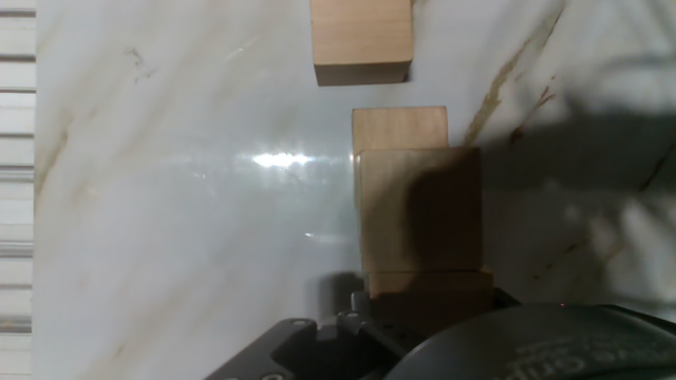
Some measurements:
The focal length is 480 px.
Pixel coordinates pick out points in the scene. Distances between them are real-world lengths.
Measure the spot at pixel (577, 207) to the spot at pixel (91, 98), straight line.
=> roughly 0.298 m
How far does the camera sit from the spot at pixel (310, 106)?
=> roughly 0.287 m
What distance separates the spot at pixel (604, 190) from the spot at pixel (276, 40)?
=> roughly 0.217 m
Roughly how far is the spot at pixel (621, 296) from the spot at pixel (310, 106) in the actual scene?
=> roughly 0.220 m
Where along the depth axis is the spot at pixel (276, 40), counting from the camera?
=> roughly 0.286 m
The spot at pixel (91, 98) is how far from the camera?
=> roughly 0.285 m
